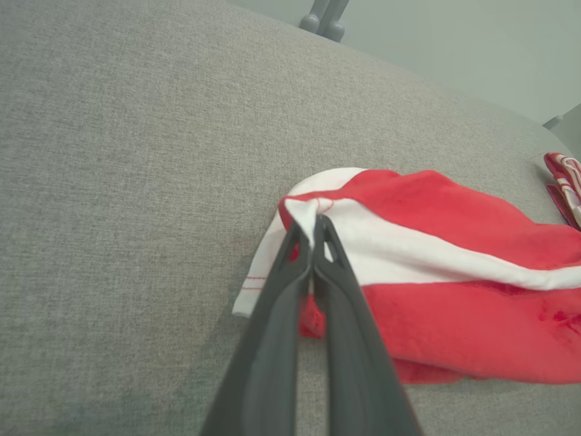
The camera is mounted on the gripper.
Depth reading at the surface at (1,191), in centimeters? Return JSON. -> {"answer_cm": 12.9}
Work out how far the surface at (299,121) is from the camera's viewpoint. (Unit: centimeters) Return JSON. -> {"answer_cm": 21.7}
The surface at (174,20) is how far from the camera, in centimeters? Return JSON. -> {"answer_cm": 22.1}
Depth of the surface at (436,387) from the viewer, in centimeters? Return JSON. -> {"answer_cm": 17.0}
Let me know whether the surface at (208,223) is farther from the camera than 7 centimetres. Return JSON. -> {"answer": true}
